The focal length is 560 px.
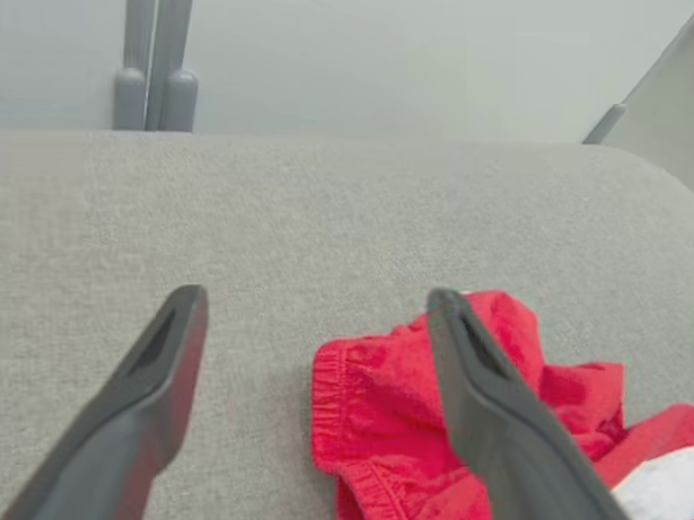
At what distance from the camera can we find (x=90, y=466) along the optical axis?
2.54 inches

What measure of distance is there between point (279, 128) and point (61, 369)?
2.140 ft

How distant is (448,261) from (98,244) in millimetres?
249

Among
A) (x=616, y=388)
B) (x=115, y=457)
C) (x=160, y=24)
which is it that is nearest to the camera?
(x=115, y=457)

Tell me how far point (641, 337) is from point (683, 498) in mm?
168

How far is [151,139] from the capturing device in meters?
0.428

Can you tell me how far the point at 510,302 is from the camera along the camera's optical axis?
1.048ft

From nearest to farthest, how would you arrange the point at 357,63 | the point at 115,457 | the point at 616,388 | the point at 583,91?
the point at 115,457 < the point at 616,388 < the point at 357,63 < the point at 583,91

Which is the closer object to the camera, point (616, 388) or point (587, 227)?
point (616, 388)

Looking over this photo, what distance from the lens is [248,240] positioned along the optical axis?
0.367 metres

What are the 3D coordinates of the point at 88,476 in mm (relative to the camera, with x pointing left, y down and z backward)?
(31, 26, -63)

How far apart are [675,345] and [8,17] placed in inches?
28.68

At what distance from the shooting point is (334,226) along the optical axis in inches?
16.14

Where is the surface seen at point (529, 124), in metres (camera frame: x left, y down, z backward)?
(-0.364, -0.272, -1.143)

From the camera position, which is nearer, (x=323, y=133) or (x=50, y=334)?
(x=50, y=334)

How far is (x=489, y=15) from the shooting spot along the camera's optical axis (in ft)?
2.880

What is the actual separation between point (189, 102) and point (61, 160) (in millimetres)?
411

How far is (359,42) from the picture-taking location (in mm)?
812

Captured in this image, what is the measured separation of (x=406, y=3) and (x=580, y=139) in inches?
25.35

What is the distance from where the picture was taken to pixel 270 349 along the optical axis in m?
0.314

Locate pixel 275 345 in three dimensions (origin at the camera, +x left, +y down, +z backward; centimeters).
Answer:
(4.1, 5.0, -31.6)

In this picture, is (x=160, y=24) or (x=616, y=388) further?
(x=160, y=24)

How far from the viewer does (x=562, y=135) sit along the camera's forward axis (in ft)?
4.002
